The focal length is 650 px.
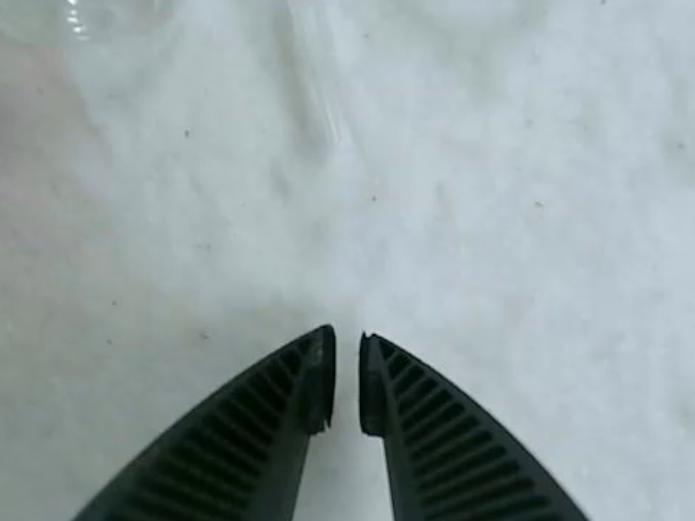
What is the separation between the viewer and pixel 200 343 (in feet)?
0.592

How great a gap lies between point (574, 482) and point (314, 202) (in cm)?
11.4

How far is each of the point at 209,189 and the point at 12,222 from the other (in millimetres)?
53

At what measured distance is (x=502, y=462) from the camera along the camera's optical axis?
9.7 cm

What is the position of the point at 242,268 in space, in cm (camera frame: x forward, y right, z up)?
(18.8, -3.0, -0.2)

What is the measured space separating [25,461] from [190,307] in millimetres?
56

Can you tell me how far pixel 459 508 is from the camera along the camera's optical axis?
90 millimetres

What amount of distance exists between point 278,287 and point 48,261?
6.2cm

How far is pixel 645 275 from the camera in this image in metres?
0.207

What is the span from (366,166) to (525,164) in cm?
5.3

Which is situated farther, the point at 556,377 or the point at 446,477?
the point at 556,377

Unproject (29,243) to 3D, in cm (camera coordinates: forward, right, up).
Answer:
(17.8, -8.6, 0.4)

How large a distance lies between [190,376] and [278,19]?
0.350 feet

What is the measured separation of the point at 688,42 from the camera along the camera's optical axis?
0.729ft

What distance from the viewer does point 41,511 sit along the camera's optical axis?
0.166 m

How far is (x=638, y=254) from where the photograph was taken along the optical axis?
208 millimetres

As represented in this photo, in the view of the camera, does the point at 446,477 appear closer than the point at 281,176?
Yes

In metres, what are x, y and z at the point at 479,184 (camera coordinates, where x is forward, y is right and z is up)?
(0.205, 0.042, 0.024)

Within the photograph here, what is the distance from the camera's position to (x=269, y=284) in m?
0.188

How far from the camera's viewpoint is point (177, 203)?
0.188 m

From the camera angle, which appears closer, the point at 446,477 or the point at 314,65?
the point at 446,477
